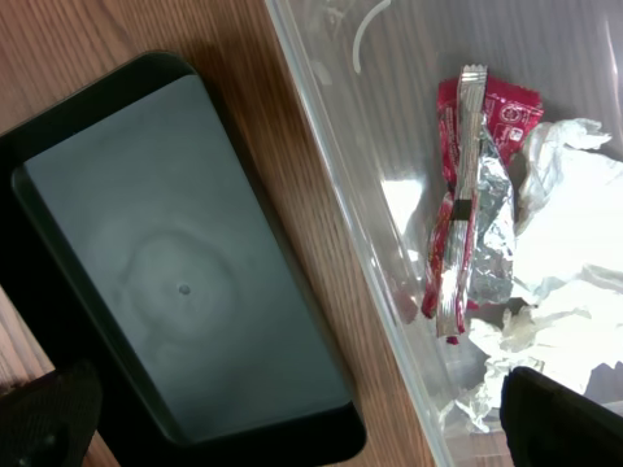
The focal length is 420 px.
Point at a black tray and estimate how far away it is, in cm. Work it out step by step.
Pixel: (173, 271)
Opposite edges: (55, 364), (283, 236)
Size in pixels = √((283 − 55)² + (364 − 236)²) = 261 px
Actual size ≈ 18.3 cm
Depth = focal length × actual size ÷ size in pixels = 420 × 18.3 ÷ 261 = 29.4 cm
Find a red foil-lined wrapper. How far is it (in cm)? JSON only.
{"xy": [465, 195], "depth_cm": 19.2}
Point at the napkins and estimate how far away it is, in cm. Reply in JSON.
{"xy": [613, 271], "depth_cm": 22.4}
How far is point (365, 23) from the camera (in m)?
0.23
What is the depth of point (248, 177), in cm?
26.1
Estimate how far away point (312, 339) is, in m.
0.29
